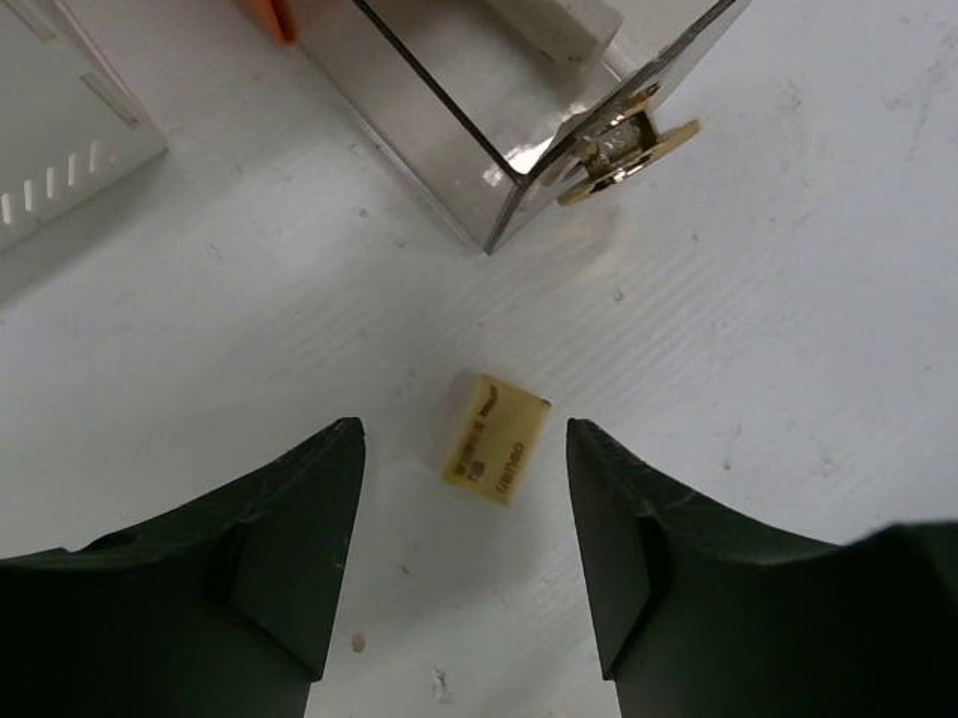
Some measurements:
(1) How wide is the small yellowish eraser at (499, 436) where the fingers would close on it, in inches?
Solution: My estimate is 0.9 in.
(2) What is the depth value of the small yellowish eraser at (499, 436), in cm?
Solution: Around 16.3 cm.
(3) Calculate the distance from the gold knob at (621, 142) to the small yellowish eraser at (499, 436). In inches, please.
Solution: It's about 3.3 in.
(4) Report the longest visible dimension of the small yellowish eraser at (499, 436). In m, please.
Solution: Somewhere around 0.032 m.
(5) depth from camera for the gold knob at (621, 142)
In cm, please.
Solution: It's about 14.5 cm away.
